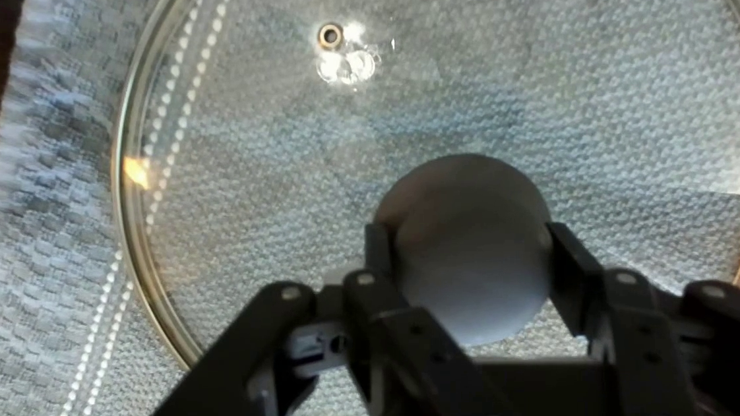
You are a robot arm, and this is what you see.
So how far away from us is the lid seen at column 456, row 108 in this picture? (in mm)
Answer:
about 185mm
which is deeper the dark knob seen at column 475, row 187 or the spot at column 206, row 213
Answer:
the spot at column 206, row 213
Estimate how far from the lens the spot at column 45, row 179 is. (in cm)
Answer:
about 19.6cm
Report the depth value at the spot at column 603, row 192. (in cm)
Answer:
about 19.4cm
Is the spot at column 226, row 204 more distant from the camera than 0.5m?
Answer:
no
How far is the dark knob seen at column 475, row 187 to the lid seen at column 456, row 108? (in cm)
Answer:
about 4.5cm
